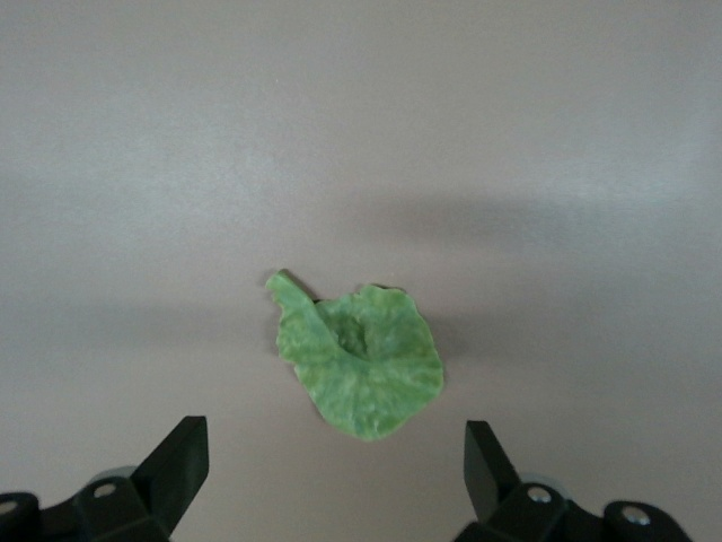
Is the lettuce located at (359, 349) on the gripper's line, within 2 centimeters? yes
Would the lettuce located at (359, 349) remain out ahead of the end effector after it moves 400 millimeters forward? no
